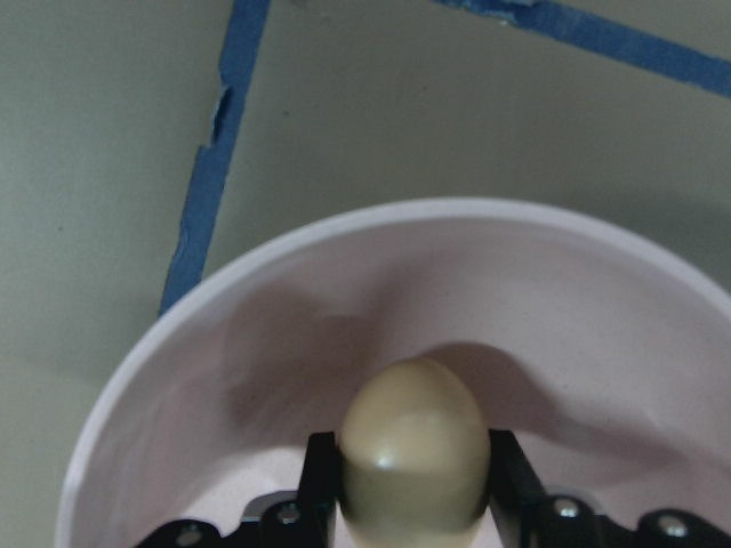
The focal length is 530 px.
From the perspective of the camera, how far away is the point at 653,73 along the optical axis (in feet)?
0.50

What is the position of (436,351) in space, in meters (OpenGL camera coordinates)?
(0.020, -0.022, -0.156)

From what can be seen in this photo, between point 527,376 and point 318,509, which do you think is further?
point 527,376

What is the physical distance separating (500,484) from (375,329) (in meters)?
0.05

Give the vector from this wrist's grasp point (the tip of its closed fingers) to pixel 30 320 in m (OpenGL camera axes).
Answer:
(-0.115, 0.044, 0.000)

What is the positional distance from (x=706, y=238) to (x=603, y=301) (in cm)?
5.9

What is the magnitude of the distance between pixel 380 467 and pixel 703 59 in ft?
0.48

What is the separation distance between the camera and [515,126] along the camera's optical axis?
6.10 inches

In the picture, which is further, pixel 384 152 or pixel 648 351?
pixel 384 152

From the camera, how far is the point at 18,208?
0.16m

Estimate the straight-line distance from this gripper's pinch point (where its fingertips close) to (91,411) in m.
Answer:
0.10

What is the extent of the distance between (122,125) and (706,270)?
0.590 ft

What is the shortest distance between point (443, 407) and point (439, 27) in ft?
0.35

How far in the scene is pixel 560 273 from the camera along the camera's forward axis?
0.13m

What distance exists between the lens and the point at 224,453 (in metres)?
0.15

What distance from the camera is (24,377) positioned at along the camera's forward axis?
16.3cm

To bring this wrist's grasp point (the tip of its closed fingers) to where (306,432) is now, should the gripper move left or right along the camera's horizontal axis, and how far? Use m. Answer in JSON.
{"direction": "left", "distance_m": 0.031}

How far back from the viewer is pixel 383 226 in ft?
0.38

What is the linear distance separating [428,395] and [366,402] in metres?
0.02

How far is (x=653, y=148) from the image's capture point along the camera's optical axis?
0.514ft

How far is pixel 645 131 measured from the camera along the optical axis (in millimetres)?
156

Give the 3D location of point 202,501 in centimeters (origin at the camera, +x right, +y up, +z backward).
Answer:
(-4.6, -6.2, -14.5)

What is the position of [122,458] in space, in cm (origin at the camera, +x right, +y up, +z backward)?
(-4.9, -3.7, -10.6)

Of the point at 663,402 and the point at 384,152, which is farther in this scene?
the point at 384,152
